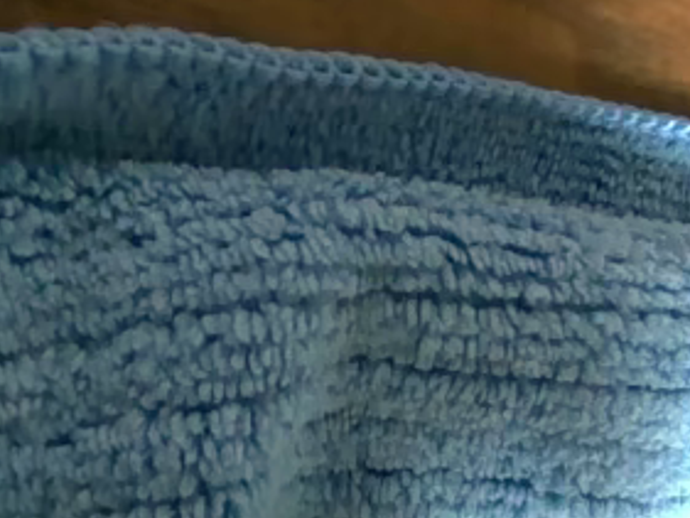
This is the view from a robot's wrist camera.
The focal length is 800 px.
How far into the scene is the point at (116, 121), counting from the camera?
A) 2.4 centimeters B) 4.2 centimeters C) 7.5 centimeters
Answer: C)
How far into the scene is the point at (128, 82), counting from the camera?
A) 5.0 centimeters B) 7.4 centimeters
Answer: B)
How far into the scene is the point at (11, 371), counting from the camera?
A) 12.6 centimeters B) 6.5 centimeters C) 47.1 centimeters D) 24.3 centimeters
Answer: B)
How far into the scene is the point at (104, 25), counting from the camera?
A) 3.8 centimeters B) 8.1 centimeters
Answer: B)
